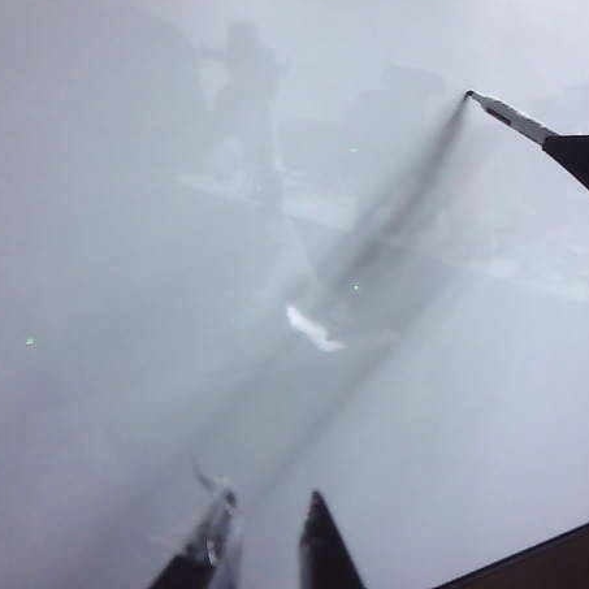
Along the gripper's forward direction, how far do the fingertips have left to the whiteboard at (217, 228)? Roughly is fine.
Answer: 346 millimetres
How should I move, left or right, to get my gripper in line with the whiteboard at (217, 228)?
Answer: left
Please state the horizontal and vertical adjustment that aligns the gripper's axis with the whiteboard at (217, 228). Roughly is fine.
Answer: 78 millimetres left, then 105 millimetres down
